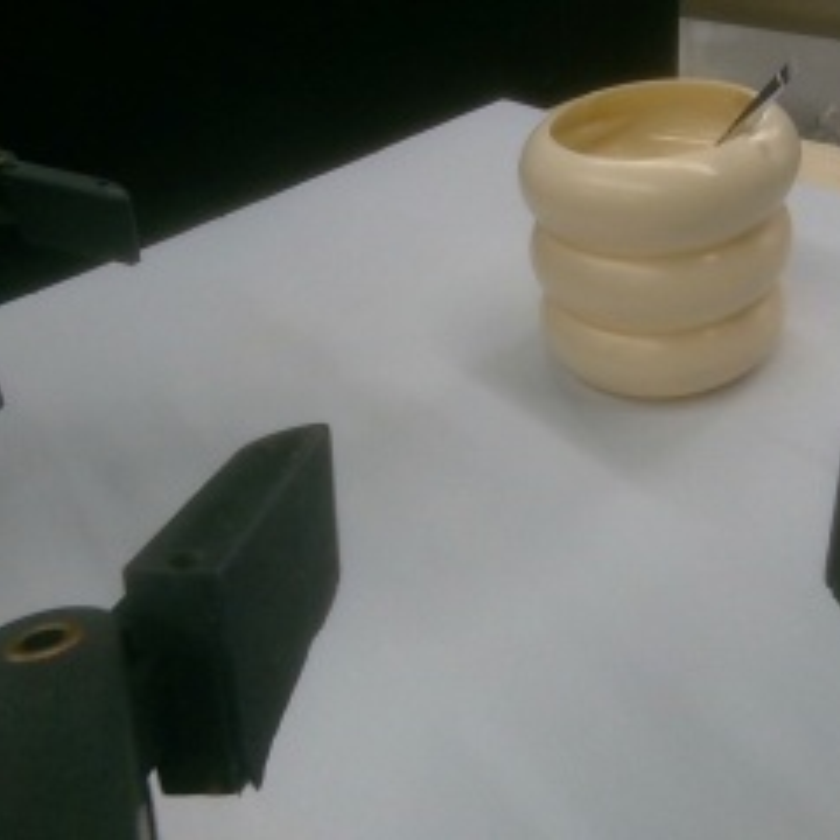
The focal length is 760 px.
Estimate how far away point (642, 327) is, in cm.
28.7
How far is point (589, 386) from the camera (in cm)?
32.8
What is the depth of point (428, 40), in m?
1.120
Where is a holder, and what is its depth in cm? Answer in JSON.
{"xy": [663, 239], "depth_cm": 26.0}
